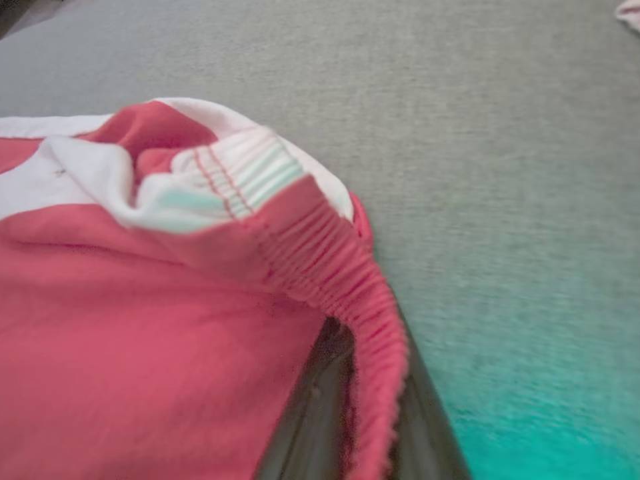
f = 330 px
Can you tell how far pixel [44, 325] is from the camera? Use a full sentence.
The camera sees pixel [44, 325] at a depth of 12.5 centimetres.

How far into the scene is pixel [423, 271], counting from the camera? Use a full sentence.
Measured from the camera, pixel [423, 271] is 9.8 centimetres away.

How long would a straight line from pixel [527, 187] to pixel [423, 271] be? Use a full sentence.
Pixel [527, 187] and pixel [423, 271] sit about 4.2 centimetres from each other.

